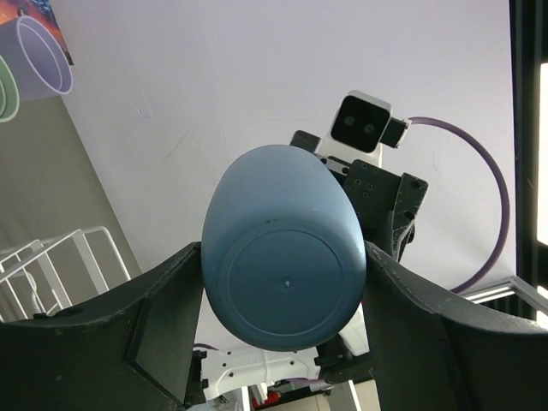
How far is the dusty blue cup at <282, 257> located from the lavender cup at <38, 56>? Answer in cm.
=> 48.1
